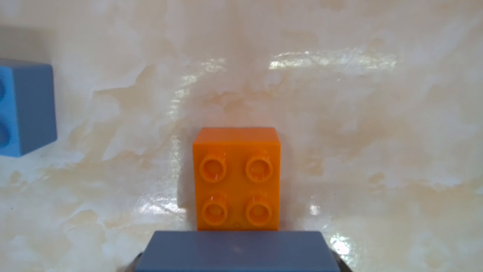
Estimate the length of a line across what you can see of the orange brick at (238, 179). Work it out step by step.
Real span ≈ 3.2 cm
Edges: (194, 179), (280, 179)
Span in the image = 280 - 194 = 86 px
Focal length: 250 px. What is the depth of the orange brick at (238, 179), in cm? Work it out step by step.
Depth = focal length × real span / span in the image = 250 × 3.2 / 86 = 9.3 cm
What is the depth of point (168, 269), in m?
0.08
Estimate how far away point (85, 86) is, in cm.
10.8
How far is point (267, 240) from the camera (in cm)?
8.8
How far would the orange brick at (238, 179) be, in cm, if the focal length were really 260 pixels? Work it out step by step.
Depth = focal length × real span / span in the image = 260 × 3.2 / 86 = 9.7 cm
